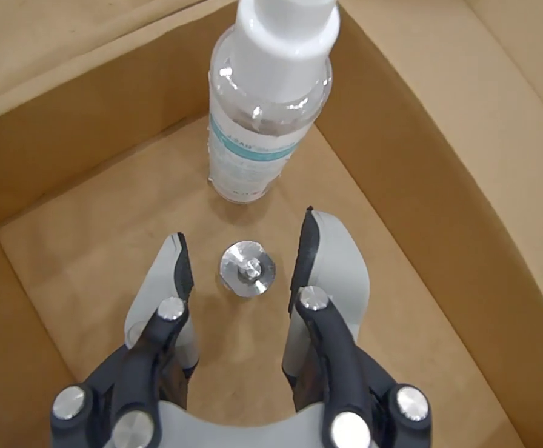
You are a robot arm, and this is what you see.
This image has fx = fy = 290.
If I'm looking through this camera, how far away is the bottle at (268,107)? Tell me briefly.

Close to 89 millimeters.

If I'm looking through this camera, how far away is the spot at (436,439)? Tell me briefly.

Close to 175 millimeters.

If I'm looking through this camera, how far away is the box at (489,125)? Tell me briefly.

Close to 164 millimeters.

